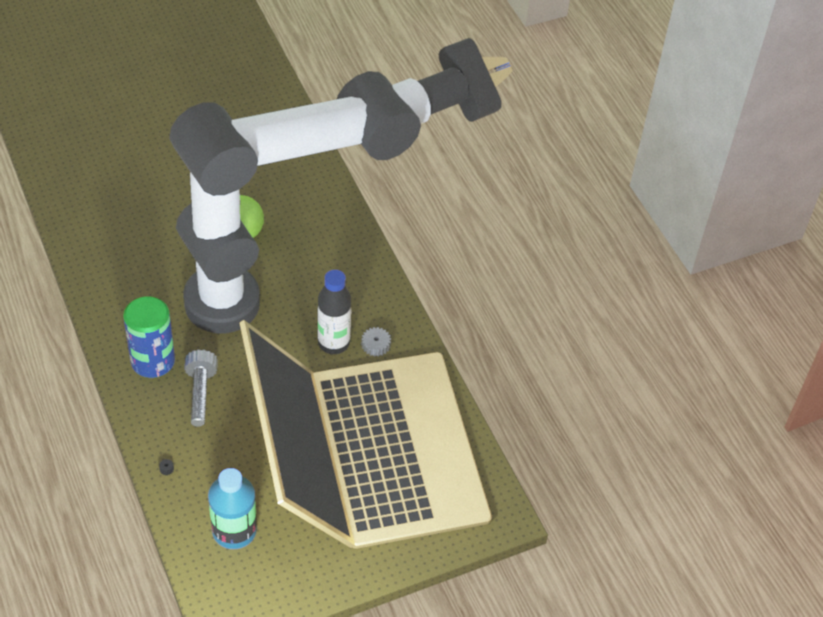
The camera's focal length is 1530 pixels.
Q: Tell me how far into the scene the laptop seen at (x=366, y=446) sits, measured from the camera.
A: The camera is 2.24 meters from the laptop seen at (x=366, y=446).
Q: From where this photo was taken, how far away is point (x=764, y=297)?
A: I'd estimate 3.67 meters.
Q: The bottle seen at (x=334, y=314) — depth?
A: The camera is 2.27 meters from the bottle seen at (x=334, y=314).
